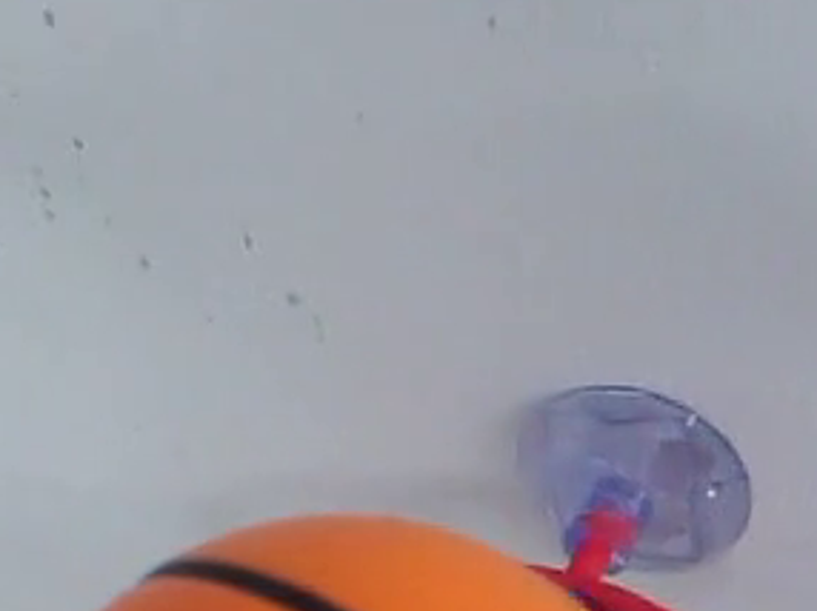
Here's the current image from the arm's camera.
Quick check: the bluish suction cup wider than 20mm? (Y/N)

Y.

